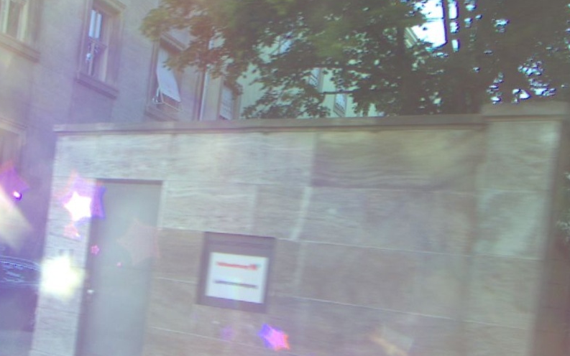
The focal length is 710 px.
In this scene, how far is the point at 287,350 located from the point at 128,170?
287 centimetres

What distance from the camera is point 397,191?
7.04 meters

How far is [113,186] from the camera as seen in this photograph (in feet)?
28.0

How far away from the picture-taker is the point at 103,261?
27.5 feet

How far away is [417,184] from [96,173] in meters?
3.83

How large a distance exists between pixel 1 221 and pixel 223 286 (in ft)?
34.6

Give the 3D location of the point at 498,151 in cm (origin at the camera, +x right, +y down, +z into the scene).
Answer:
(174, -18, 653)

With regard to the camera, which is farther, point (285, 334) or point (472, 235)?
point (285, 334)

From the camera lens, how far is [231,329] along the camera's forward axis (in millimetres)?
7453

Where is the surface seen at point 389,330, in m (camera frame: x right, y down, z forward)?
(0.96, 1.38, 6.83)

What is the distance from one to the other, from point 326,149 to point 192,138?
1601mm

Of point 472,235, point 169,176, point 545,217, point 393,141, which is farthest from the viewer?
point 169,176

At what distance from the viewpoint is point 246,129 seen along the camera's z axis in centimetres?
782

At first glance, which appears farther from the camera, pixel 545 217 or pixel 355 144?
pixel 355 144

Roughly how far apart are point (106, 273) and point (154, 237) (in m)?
0.80

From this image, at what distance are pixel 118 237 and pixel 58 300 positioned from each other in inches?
44.8

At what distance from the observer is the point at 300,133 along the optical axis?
760 centimetres

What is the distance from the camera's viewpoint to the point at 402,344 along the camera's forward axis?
6774 mm

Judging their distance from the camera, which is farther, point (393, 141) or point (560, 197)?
point (393, 141)

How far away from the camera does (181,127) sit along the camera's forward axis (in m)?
8.12

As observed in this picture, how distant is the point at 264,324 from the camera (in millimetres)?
7337

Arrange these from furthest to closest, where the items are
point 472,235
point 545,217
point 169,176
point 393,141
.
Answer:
1. point 169,176
2. point 393,141
3. point 472,235
4. point 545,217

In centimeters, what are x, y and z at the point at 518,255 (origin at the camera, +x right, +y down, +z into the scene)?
(188, 64, 630)
